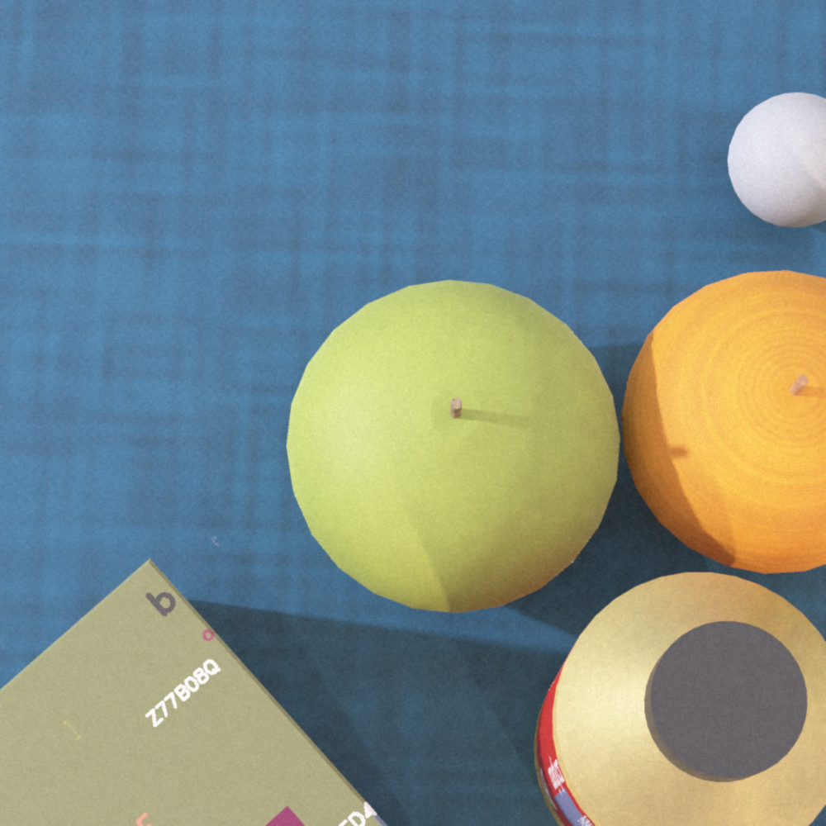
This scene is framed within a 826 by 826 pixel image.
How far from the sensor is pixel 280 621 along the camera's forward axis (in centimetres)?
58.3

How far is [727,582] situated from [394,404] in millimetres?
87

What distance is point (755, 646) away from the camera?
0.446m

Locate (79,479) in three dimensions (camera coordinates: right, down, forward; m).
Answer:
(-0.085, 0.017, 0.591)

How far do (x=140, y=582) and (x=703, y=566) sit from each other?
0.149 m

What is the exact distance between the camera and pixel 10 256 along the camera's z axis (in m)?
0.603

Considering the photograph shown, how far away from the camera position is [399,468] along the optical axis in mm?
520

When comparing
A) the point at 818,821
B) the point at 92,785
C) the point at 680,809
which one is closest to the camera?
the point at 680,809

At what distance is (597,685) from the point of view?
1.558 feet

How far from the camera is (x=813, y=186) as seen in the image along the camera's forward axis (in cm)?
57.6

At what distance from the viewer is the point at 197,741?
512 mm

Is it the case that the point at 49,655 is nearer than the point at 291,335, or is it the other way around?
the point at 49,655

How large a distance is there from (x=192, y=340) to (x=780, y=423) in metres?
0.159

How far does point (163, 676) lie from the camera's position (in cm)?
51.5

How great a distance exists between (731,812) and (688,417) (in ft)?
0.340

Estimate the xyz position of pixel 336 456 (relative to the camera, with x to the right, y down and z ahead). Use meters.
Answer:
(-0.017, 0.010, 0.527)

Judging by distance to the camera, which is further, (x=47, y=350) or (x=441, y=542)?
(x=47, y=350)
